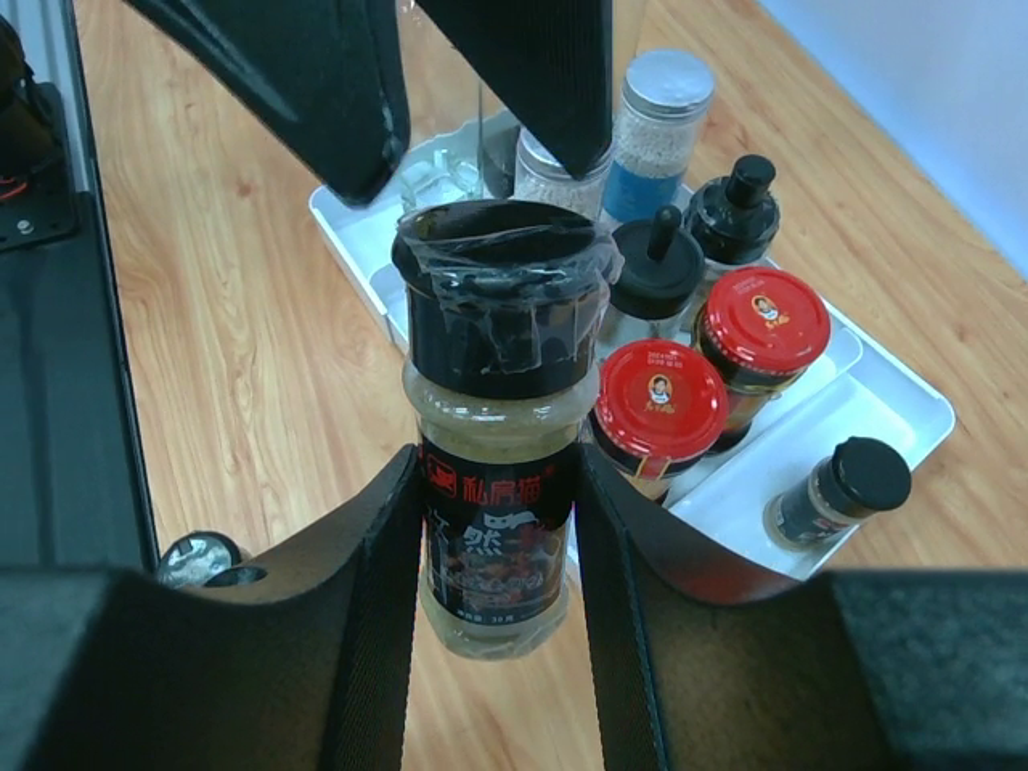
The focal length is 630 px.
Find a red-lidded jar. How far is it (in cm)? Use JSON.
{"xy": [659, 416], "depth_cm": 30.0}
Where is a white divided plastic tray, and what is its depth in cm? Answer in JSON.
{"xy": [858, 392], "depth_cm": 46.2}
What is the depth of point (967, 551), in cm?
41.3
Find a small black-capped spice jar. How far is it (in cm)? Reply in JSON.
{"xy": [858, 482], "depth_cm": 32.1}
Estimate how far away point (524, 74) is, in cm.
14.5
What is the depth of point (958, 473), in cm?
43.8
